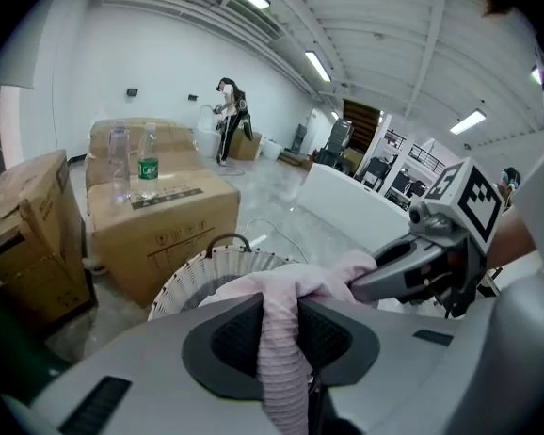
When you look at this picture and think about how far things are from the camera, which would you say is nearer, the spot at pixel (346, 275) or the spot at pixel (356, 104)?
spot at pixel (346, 275)
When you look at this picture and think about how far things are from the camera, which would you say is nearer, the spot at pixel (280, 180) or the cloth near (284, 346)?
cloth near (284, 346)
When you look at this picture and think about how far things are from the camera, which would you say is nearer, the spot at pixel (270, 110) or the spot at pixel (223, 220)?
spot at pixel (223, 220)
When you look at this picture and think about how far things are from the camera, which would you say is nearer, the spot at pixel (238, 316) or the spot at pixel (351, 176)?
spot at pixel (238, 316)
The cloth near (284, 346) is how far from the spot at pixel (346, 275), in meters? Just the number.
0.09
